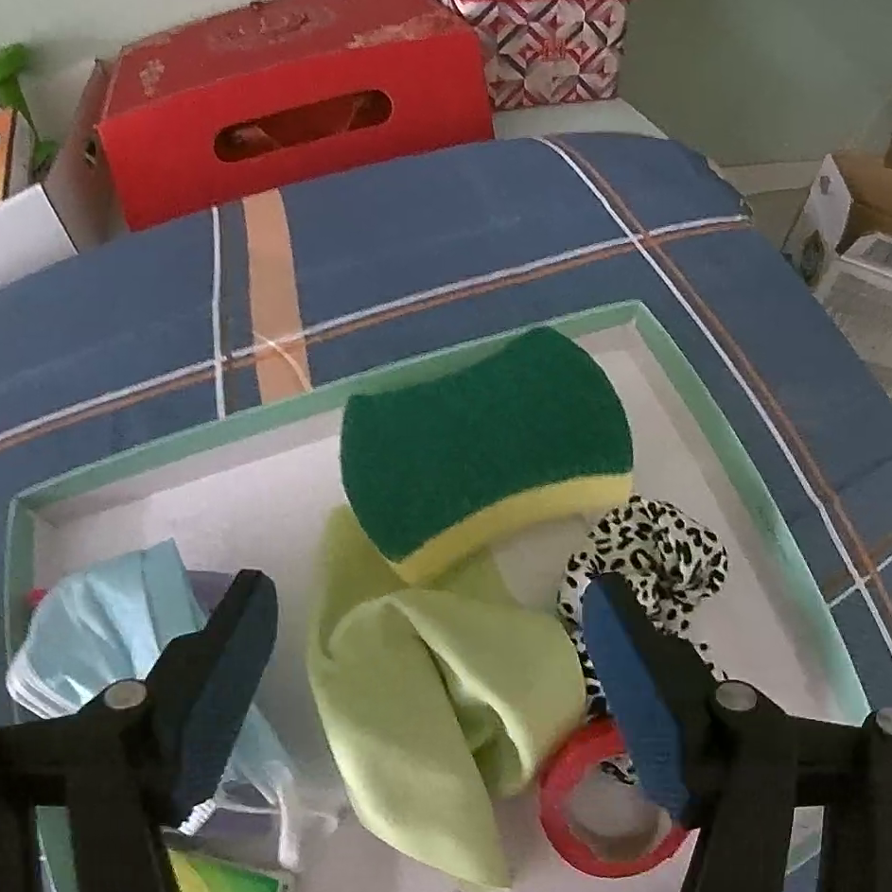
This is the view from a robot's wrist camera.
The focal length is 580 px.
[request] Depth estimate for the patterned tin, please. [cm] Leave out the unit.
[reply] 45.9
[request] nearer the camera? the green-and-yellow sponge or the lime cloth located at (414,669)
[reply] lime cloth
[request] Depth to the light blue cloth located at (102,631), please. [cm] Leave out the unit.
[reply] 15.3
[request] The leopard-print scrunchie or the red cardboard box: which one is nearer the camera?
[reply] leopard-print scrunchie
[request] the depth at the red tape roll? [cm] Leave out the unit.
[reply] 16.4
